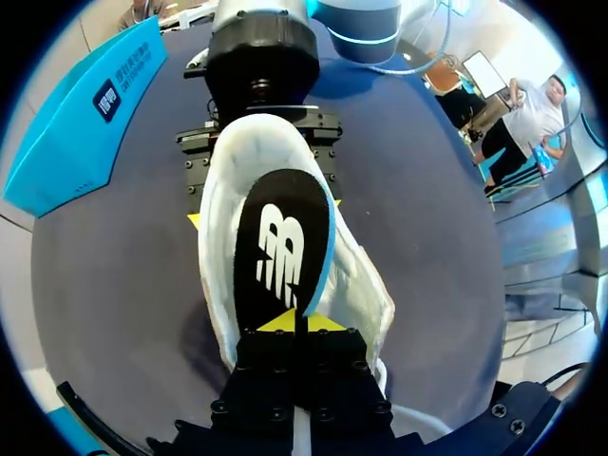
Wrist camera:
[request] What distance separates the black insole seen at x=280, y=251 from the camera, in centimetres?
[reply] Maybe 10.5 cm.
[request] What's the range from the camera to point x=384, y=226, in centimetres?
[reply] It's about 21.4 cm away.
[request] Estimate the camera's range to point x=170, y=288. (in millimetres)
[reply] About 162 mm.
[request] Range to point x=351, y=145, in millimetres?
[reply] It's 235 mm away.
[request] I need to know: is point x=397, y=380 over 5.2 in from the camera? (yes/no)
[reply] Yes.
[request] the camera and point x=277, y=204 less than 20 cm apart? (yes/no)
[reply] Yes.
